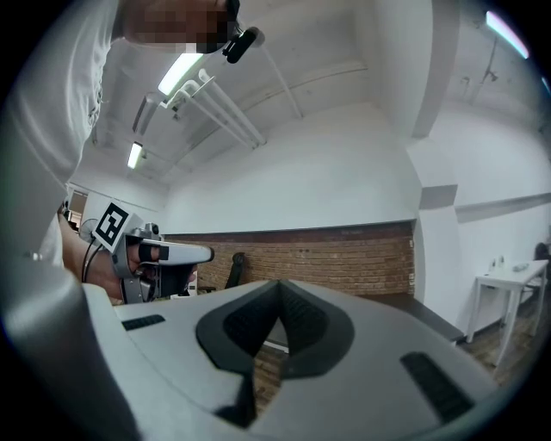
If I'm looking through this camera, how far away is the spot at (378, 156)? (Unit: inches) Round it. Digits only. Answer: 43
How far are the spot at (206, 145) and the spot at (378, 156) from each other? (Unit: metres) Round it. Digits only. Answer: 2.97
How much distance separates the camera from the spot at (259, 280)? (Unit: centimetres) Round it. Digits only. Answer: 153
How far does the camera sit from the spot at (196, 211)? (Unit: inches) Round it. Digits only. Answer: 93
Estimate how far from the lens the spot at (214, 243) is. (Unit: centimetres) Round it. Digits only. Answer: 208
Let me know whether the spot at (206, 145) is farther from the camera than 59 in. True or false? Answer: true
